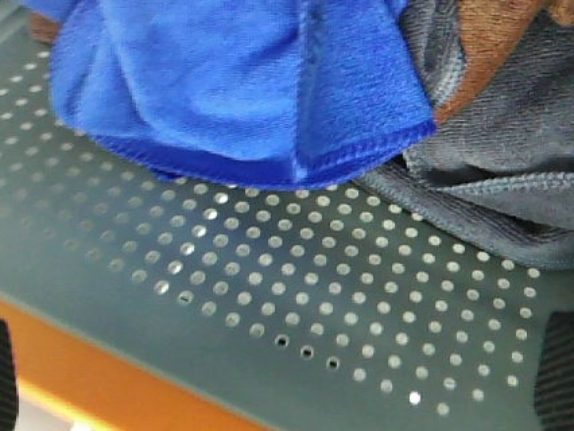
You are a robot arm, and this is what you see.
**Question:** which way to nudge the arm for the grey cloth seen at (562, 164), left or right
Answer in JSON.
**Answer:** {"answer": "right"}

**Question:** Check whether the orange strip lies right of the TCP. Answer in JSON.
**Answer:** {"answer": false}

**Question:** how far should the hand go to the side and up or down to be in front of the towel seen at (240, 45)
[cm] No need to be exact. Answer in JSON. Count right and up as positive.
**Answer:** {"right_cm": -1, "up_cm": 3}

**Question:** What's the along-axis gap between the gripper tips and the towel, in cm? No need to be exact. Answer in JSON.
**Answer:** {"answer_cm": 16}

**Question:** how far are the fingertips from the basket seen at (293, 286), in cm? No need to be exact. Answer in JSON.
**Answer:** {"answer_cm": 14}

